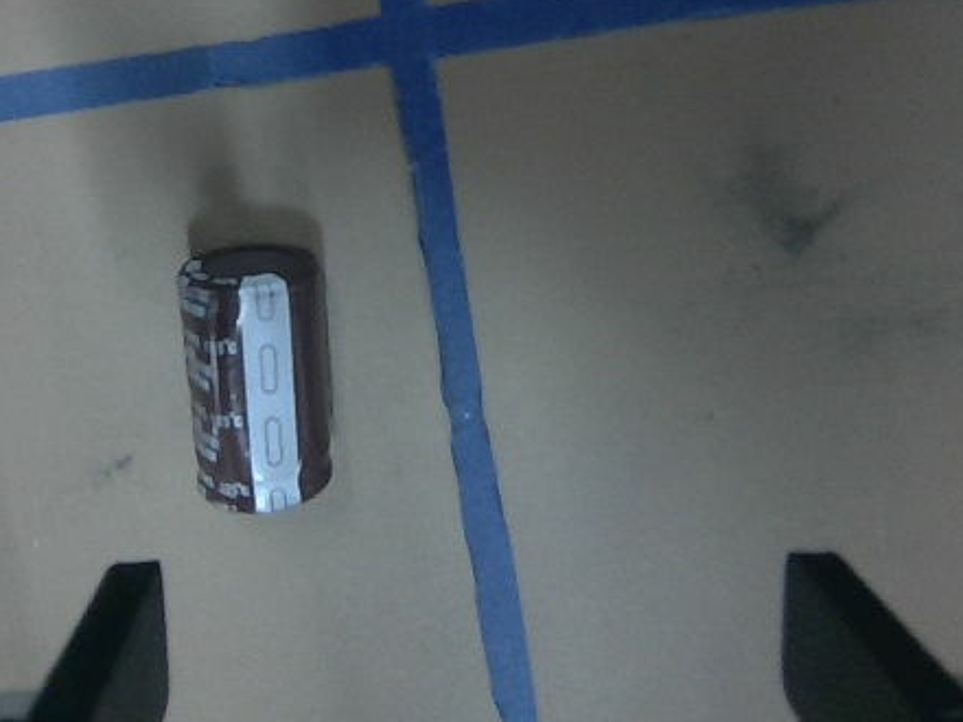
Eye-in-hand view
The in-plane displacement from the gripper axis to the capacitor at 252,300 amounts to 3.9 cm to the left and 3.6 cm up.
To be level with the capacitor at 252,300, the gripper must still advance 4.8 cm.
